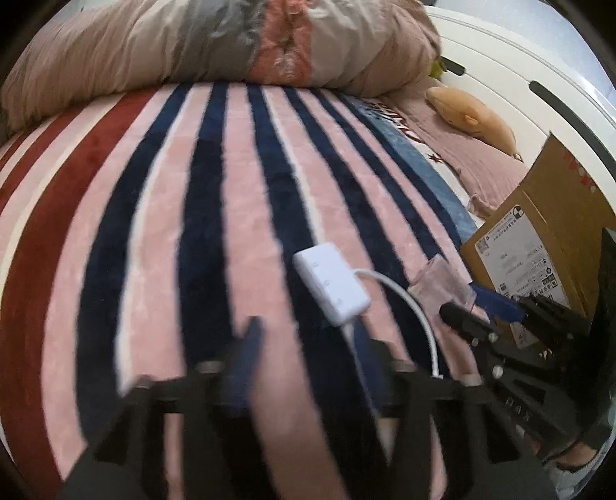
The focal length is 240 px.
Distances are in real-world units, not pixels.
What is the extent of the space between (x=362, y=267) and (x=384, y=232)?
0.171 ft

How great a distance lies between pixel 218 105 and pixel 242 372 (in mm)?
356

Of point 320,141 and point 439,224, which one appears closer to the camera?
point 439,224

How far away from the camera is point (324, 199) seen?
8.08 inches

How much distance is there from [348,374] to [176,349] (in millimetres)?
97

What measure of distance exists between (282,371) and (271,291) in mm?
49

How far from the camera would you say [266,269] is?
5.88 inches

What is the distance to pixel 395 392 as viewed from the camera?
0.226 ft

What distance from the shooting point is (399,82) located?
44.4 centimetres

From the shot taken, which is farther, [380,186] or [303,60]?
[303,60]

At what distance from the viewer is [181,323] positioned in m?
0.114

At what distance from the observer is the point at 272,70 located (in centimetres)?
35.3

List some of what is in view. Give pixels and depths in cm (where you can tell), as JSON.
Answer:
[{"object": "plush toy", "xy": [473, 111], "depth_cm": 32.4}, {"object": "white adapter", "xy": [331, 285], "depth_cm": 14.3}, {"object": "white cable", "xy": [417, 310]}, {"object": "box", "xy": [539, 238]}]

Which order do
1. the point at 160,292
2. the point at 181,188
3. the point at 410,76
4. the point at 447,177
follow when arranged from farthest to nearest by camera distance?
the point at 410,76 > the point at 447,177 > the point at 181,188 > the point at 160,292

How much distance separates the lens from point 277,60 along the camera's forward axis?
0.336m

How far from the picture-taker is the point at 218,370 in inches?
3.01

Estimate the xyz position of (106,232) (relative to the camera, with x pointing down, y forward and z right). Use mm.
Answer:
(-20, 123, -146)

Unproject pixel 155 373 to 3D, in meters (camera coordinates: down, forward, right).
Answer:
(0.058, 0.093, -0.078)
